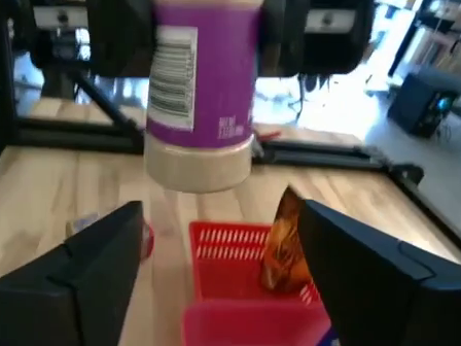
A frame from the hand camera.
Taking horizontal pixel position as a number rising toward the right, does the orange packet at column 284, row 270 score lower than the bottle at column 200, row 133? no
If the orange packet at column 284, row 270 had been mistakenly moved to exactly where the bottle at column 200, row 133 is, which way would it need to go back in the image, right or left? right
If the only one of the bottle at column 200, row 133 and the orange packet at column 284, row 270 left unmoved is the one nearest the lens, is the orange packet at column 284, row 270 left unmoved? no
